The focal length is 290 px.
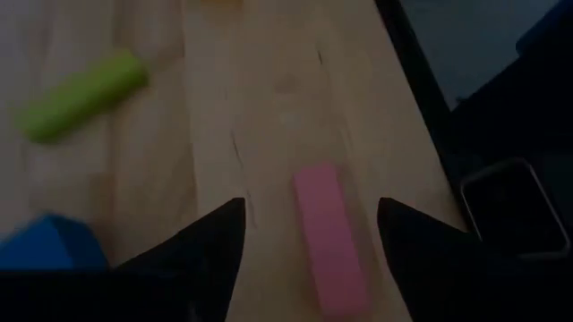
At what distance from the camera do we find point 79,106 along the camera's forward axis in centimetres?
17.0

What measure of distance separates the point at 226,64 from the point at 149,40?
0.060 meters

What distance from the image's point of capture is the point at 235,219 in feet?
0.293

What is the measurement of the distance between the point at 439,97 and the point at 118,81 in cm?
20.7

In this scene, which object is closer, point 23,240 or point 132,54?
point 23,240

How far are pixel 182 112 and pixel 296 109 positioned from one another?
0.074 meters

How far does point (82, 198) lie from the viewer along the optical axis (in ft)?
0.534

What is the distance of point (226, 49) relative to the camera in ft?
0.672

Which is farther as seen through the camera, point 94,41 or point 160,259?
point 94,41

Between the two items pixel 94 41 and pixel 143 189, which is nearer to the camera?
pixel 143 189

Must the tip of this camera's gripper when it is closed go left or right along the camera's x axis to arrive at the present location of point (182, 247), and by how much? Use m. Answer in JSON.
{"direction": "left", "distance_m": 0.035}

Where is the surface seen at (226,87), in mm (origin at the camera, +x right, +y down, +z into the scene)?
(-41, -51, 193)

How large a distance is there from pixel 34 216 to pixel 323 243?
0.522 ft

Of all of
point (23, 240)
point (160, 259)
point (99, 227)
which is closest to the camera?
point (160, 259)

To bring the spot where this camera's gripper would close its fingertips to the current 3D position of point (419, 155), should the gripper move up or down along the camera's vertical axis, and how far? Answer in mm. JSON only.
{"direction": "up", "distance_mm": 25}

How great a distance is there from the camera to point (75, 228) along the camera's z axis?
0.146 meters

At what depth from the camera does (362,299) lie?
0.141 m

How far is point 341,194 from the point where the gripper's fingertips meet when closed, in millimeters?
53

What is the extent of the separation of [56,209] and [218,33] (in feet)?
0.500

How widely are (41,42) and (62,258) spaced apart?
0.165 metres

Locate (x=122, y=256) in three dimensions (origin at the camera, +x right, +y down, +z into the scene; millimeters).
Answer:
(-88, 49, 152)

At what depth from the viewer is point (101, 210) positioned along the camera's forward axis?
16.1 cm

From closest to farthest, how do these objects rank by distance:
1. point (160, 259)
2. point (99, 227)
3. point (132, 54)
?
point (160, 259) < point (99, 227) < point (132, 54)

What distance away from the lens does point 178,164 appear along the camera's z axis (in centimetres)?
17.2

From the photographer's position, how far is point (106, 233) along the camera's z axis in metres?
0.156

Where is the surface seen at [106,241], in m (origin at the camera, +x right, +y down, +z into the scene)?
(-0.098, 0.042, 0.155)

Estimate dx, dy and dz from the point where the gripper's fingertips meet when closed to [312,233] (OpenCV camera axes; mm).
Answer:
(2, 17, 41)
